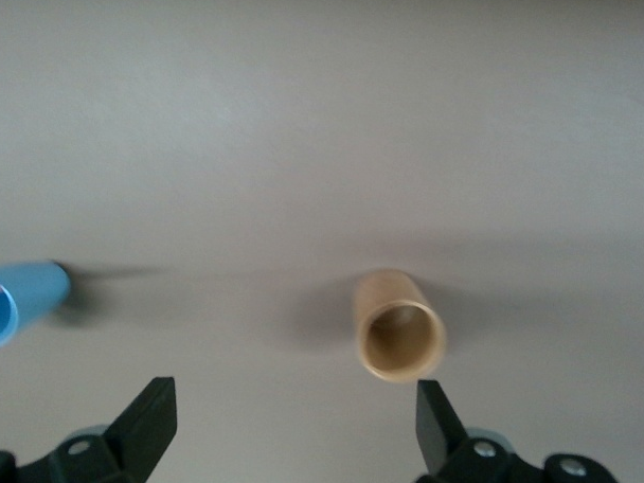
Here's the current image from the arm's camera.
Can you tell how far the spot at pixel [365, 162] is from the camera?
about 483 mm
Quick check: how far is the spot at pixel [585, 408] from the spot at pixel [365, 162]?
about 438 mm
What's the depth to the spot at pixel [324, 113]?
about 473 mm
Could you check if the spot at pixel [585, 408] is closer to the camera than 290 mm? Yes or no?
no
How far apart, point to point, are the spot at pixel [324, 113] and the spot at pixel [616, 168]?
about 350 mm
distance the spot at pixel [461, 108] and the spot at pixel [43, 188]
about 511 mm
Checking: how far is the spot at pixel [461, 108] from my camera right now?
about 466 mm
